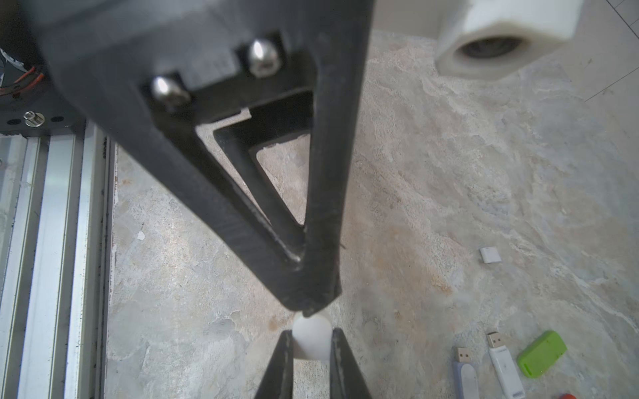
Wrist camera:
With zero at the image's left edge, would a horizontal ruler reading at the white cap at (x=491, y=254) exceed one at the white usb drive?
=> yes
To keep the white usb drive from colliding with the white cap at (x=491, y=254), which sideways direction in the image should it not be moved, right or left?
=> right
